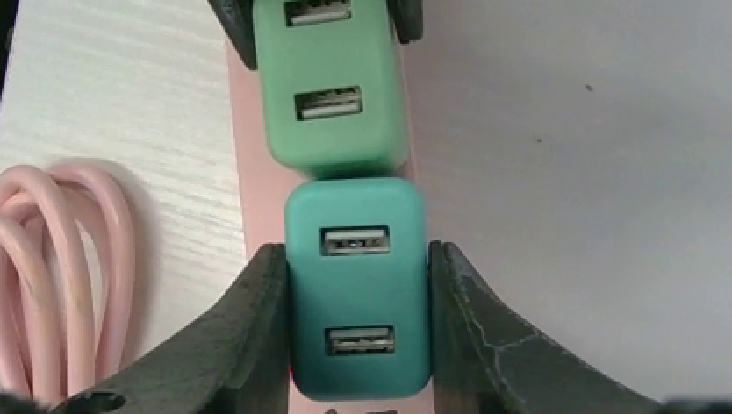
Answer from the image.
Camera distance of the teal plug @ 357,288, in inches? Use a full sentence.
The teal plug @ 357,288 has a depth from the camera of 5.4 in.
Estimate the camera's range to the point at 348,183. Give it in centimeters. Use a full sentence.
Looking through the camera, the point at 348,183 is about 13.8 cm away.
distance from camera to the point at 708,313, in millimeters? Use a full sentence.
The distance from the camera to the point at 708,313 is 217 mm.
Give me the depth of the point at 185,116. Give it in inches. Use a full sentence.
Seen from the camera, the point at 185,116 lies at a depth of 8.9 in.
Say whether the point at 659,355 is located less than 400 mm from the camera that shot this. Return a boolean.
True
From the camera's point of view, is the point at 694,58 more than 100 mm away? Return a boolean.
True
